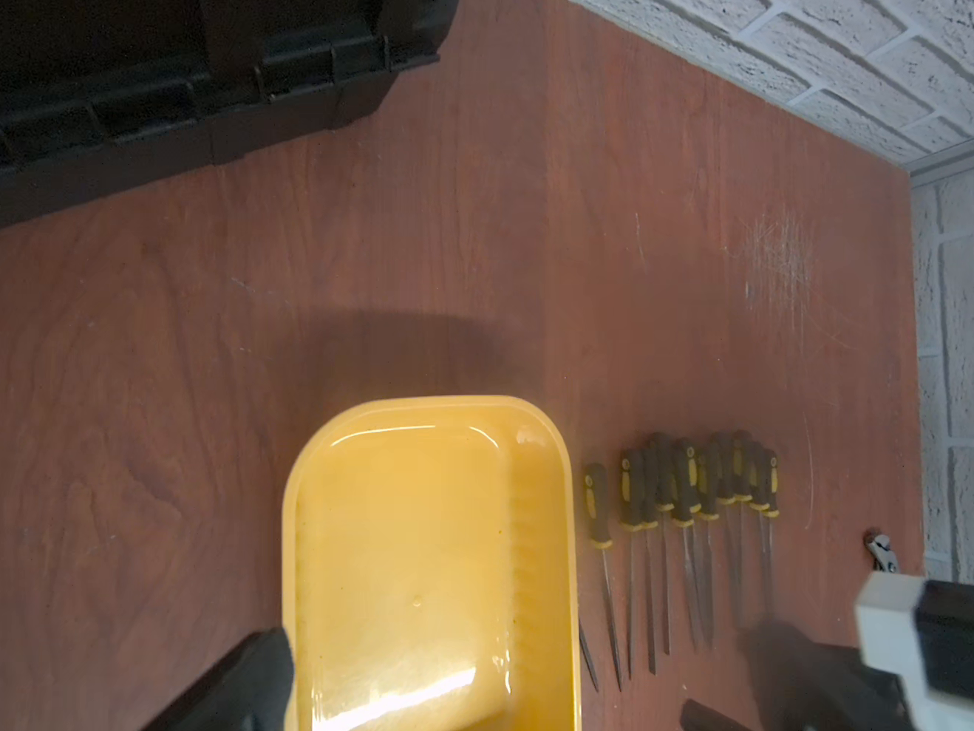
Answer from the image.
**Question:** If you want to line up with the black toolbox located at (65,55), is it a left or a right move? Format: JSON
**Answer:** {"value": "left"}

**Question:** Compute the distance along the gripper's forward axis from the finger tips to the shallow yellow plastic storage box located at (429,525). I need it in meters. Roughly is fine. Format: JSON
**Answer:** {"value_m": 0.19}

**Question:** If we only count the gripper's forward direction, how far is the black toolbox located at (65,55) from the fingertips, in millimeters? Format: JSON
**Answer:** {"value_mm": 120}

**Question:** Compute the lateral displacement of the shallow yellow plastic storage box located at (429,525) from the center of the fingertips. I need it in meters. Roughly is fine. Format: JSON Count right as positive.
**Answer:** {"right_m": -0.06}

